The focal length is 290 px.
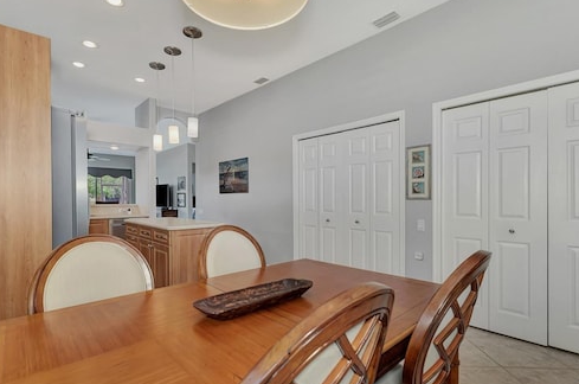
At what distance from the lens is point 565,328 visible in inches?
91.4

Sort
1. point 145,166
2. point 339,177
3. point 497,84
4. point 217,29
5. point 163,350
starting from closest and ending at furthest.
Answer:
point 163,350
point 497,84
point 217,29
point 339,177
point 145,166

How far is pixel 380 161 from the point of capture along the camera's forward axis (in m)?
3.30

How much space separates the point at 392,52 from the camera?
320cm

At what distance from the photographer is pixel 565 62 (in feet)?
7.62

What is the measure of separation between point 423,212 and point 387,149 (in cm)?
77

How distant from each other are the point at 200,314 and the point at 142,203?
16.4ft

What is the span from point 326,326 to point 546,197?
277 centimetres

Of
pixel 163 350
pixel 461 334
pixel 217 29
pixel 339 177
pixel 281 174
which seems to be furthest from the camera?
pixel 281 174

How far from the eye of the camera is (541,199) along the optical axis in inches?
95.9

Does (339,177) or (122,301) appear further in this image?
(339,177)

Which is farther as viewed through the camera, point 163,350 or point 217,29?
point 217,29

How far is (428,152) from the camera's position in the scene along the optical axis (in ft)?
9.64

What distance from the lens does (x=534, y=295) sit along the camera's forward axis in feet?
8.04

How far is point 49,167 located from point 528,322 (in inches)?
151

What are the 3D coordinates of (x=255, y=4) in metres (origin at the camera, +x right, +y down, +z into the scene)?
(-0.18, -0.94, 1.47)

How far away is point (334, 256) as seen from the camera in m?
3.73

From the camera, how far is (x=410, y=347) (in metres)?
0.82

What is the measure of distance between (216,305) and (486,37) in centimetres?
307

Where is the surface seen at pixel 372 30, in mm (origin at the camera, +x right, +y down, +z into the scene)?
(872, -1727, 3213)

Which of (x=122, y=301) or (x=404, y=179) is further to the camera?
(x=404, y=179)

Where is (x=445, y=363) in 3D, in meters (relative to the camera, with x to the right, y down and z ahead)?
(0.51, 0.57, 0.98)

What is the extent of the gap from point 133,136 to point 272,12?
4.42 meters
